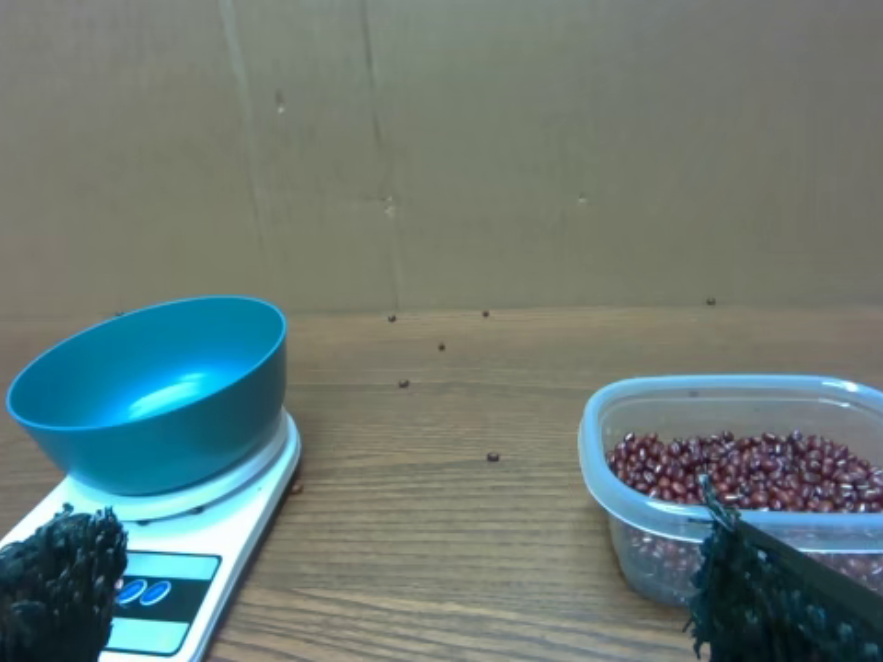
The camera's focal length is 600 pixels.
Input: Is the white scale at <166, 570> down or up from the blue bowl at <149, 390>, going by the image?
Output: Down.
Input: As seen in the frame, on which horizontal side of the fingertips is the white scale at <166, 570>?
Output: Left.
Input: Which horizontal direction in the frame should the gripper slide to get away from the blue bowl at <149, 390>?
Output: Right.
